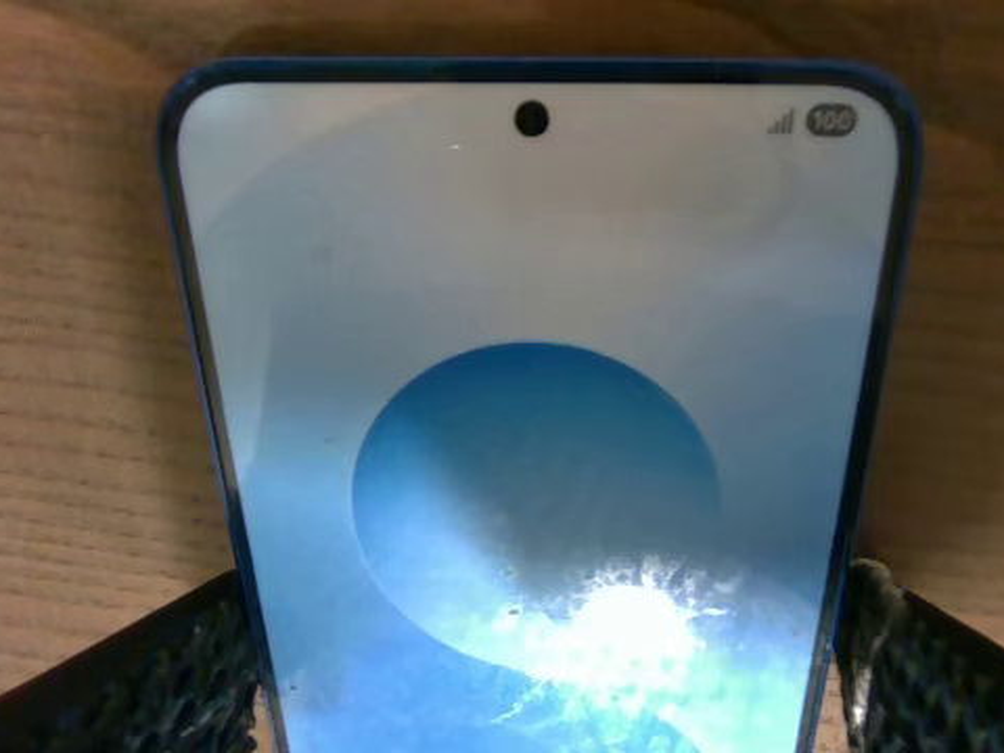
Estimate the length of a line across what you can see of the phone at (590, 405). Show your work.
Physical span: about 7.7 cm
Endpoints: (206, 405), (875, 405)
Span in the image = 875 - 206 = 669 px
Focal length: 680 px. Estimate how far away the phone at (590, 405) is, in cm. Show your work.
Distance = focal length * physical span / span in the image = 680 * 7.7 / 669 = 7.8 cm
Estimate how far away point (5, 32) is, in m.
0.070
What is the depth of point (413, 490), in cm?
8.1
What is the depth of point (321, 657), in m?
0.090
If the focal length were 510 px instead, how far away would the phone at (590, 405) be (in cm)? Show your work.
Distance = focal length * physical span / span in the image = 510 * 7.7 / 669 = 5.9 cm
